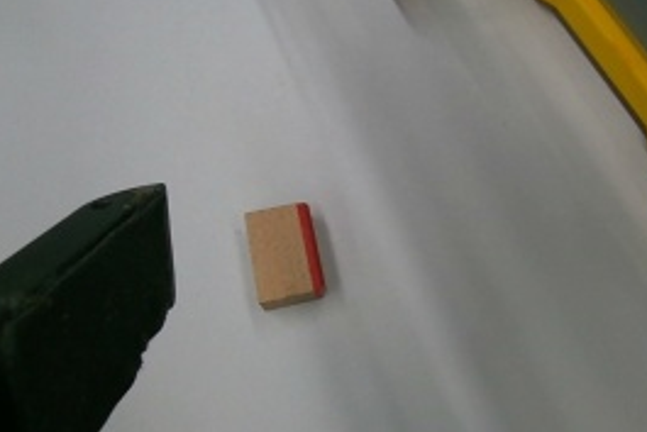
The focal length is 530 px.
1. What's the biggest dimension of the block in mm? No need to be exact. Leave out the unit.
37
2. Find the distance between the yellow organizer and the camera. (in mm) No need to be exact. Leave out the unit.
233
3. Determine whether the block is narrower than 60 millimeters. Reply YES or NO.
YES
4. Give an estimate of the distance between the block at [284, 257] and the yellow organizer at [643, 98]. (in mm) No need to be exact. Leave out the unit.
168
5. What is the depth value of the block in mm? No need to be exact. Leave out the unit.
197
